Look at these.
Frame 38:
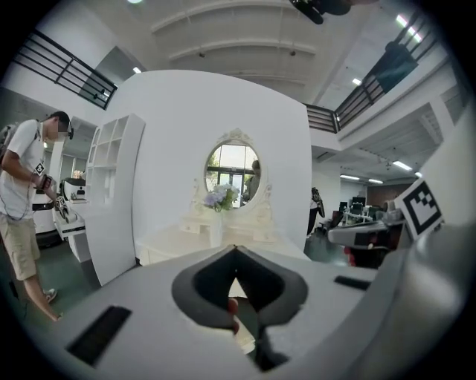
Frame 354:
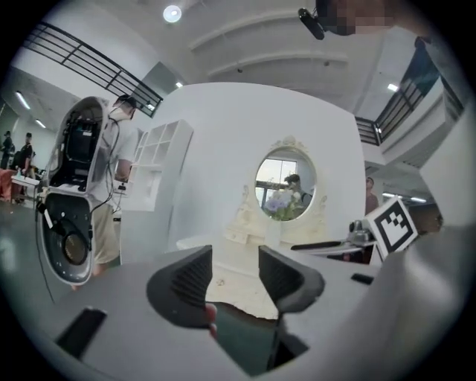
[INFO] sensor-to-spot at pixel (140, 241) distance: 921 millimeters
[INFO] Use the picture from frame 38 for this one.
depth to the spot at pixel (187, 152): 970 millimeters
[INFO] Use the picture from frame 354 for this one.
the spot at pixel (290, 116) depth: 894 millimeters
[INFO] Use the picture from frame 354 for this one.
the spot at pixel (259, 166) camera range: 906 millimeters
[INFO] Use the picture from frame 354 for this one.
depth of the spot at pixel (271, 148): 864 millimeters
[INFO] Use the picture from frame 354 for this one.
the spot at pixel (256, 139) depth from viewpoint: 973 millimeters
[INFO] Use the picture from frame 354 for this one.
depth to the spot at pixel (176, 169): 1287 millimeters
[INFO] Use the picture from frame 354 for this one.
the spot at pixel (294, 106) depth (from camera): 898 millimeters
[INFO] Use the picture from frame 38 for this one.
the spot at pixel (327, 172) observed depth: 3489 millimeters
